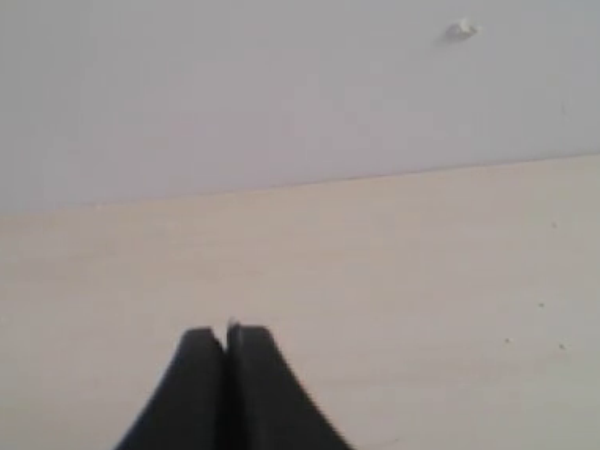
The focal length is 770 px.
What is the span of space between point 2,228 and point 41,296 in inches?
5.61

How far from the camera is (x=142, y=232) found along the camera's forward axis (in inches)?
25.02

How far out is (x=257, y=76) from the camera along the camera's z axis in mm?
619

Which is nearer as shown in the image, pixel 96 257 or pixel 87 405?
pixel 87 405

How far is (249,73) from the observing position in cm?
61.7

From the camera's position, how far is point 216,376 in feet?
0.325

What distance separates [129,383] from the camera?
1.514ft

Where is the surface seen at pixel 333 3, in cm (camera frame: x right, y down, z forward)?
(2.5, -16.9, 58.9)

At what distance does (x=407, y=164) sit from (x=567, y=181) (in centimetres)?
12.3

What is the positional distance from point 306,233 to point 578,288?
0.195 meters

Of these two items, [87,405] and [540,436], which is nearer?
[540,436]

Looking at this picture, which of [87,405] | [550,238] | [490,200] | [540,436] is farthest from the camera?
[490,200]

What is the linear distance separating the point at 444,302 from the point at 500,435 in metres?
0.117

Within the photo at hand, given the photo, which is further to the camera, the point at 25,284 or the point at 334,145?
the point at 334,145

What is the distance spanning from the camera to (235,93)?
2.054 ft

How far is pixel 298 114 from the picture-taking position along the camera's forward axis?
63.9 centimetres

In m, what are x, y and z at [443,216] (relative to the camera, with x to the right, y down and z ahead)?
(0.108, -0.007, 0.608)

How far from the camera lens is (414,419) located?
416 mm

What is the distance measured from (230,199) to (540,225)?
0.819ft

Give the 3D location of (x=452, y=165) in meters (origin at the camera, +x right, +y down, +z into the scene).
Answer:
(0.128, -0.050, 0.671)

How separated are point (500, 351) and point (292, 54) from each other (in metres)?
0.281

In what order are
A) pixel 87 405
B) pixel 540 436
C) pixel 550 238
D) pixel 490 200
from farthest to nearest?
pixel 490 200 > pixel 550 238 > pixel 87 405 > pixel 540 436

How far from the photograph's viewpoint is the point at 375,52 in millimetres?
612
